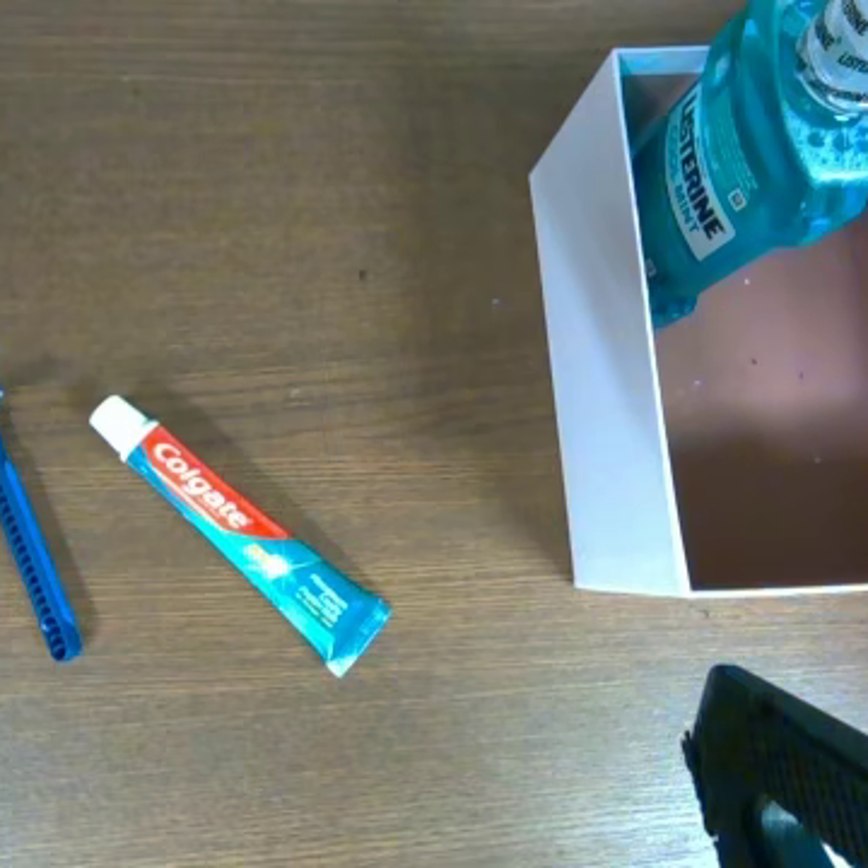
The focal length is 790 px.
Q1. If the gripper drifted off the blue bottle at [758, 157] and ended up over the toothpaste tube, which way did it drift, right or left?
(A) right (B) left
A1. B

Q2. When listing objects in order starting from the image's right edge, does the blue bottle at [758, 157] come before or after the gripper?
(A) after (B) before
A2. B

